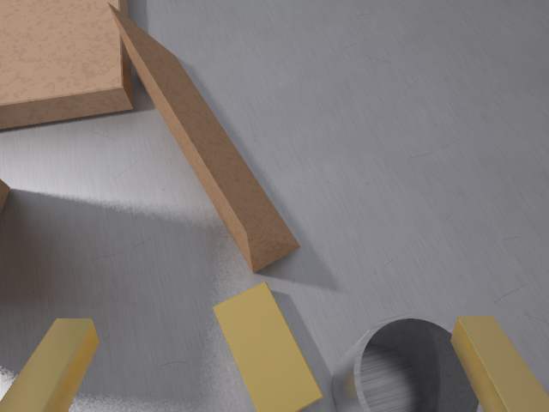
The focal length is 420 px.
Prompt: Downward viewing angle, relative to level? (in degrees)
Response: 63°

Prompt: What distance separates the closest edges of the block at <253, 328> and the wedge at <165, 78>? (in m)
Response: 0.010 metres

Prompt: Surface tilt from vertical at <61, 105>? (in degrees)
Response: 0°

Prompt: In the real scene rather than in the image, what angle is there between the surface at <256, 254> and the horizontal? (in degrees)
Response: 90°

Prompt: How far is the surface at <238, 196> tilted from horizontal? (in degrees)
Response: 61°

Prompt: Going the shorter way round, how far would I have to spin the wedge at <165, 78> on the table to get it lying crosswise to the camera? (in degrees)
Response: 60°

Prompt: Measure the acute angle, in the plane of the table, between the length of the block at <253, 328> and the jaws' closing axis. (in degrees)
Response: 64°

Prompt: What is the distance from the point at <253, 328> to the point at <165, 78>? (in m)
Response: 0.136 metres

